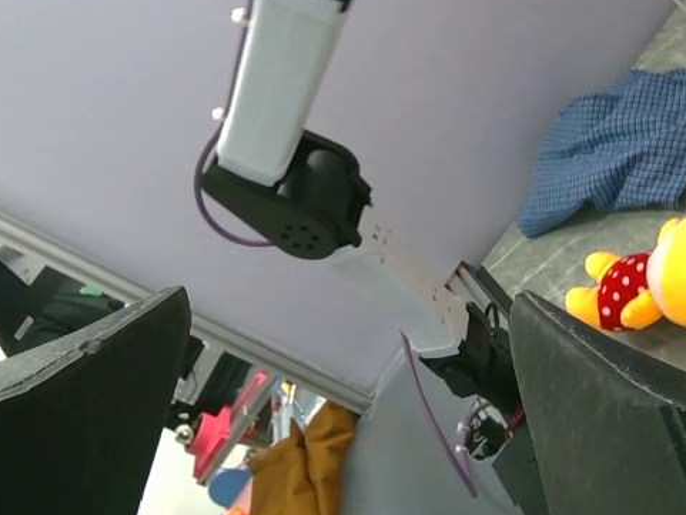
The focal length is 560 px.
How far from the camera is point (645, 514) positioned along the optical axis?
0.075m

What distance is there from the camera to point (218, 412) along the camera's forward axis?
1571 millimetres

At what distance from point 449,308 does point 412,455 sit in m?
0.319

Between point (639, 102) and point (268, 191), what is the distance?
0.487 metres

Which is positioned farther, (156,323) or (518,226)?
(518,226)

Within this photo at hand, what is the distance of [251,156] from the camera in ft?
1.426

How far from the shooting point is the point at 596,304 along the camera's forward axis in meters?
0.564

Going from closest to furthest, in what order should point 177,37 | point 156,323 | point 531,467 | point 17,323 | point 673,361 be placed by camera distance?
point 156,323, point 673,361, point 531,467, point 177,37, point 17,323

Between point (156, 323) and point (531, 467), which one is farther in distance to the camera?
point (531, 467)

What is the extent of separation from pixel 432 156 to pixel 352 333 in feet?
1.077

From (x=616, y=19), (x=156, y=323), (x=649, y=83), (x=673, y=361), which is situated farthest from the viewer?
(x=616, y=19)

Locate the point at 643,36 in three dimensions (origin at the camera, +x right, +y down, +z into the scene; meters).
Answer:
(0.470, -0.345, 0.834)

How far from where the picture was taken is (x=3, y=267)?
3.114ft

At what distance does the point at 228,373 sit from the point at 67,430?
147.3 centimetres

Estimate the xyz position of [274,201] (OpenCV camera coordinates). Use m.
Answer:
(-0.055, -0.045, 0.453)

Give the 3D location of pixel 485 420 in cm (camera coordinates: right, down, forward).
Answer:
(18.0, 20.5, 71.0)

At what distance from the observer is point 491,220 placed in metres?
0.922

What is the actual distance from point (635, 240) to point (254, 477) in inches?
32.72

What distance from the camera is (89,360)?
0.100 m

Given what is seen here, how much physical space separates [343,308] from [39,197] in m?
0.489

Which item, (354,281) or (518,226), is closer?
(354,281)

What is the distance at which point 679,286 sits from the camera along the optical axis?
0.469 m

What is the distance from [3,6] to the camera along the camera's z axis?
727 mm
